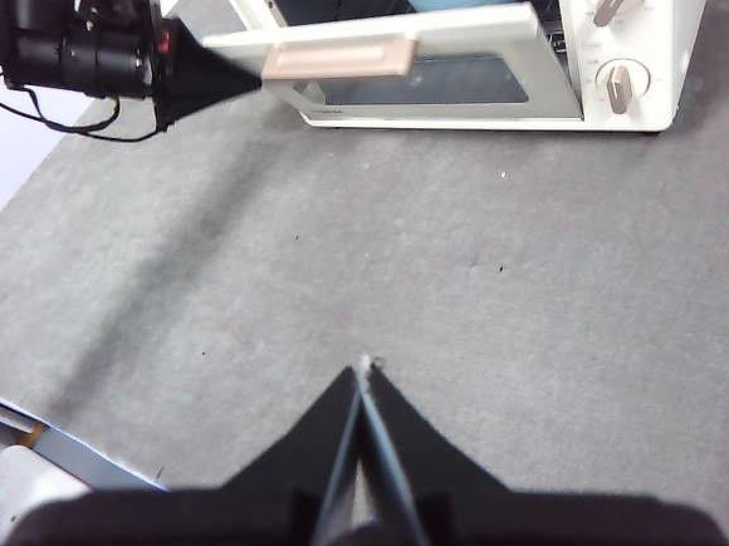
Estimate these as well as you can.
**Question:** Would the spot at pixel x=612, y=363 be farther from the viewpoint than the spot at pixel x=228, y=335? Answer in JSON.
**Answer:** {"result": false}

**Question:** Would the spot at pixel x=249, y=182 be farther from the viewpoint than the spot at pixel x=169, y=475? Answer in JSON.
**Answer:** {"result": true}

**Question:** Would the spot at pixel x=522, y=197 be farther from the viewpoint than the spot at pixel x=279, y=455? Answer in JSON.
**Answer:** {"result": true}

